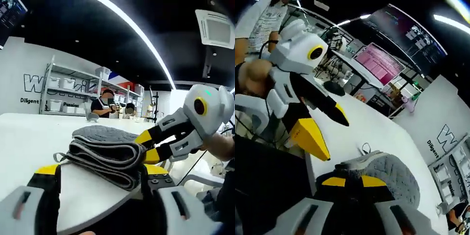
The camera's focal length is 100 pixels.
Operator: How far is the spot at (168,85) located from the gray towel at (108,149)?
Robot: 5.82 m.
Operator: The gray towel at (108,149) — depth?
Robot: 0.17 m.
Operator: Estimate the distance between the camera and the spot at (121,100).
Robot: 3.88 m.
